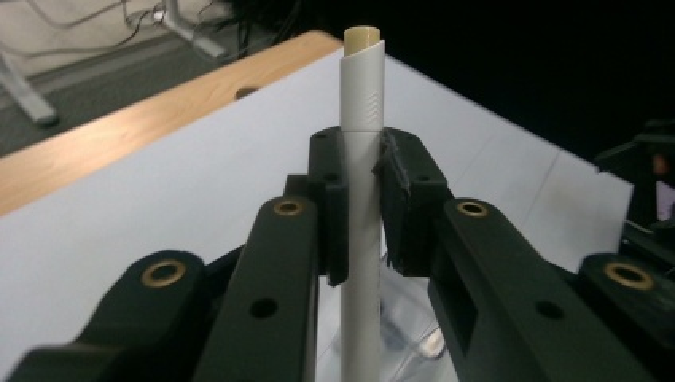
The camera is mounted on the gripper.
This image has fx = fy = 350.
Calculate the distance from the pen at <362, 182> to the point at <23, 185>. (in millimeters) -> 419
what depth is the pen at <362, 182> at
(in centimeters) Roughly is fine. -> 10
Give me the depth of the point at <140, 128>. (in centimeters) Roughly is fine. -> 43
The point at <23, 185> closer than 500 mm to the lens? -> Yes.
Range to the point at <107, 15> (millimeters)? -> 1689
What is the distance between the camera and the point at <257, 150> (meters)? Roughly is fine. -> 0.42
